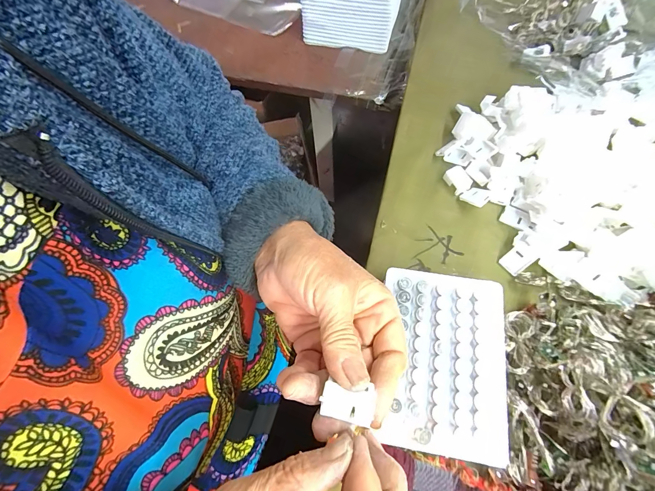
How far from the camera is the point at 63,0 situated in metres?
0.156

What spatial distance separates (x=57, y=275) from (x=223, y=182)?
0.128 meters

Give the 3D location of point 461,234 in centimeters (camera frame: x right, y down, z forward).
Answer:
(13.1, -1.1, 31.4)

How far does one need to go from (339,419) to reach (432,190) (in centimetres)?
24.5

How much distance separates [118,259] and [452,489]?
27.0 centimetres

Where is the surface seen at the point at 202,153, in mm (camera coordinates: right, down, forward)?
(-108, -80, 277)

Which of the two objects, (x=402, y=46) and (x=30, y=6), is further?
(x=402, y=46)

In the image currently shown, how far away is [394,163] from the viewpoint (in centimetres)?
34.3

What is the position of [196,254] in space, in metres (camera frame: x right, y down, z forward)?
(-0.095, 0.006, 0.233)

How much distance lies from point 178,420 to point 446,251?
0.259 meters

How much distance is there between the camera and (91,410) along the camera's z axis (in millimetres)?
164

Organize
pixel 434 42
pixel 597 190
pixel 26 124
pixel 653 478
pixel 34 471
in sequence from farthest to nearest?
pixel 434 42, pixel 597 190, pixel 653 478, pixel 34 471, pixel 26 124

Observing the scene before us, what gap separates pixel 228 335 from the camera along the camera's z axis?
0.880ft

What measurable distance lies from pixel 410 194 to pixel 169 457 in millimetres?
294

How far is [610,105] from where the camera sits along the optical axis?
332 millimetres

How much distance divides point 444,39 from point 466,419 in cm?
44.0

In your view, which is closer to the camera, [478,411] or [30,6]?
[30,6]

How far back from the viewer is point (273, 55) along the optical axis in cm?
48.2

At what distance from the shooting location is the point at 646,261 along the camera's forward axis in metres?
0.262

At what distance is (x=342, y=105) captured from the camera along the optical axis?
1057 mm

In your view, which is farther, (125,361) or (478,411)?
(478,411)

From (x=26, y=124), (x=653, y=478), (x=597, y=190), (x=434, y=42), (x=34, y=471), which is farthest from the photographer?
(x=434, y=42)

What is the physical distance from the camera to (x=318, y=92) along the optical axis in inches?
17.76
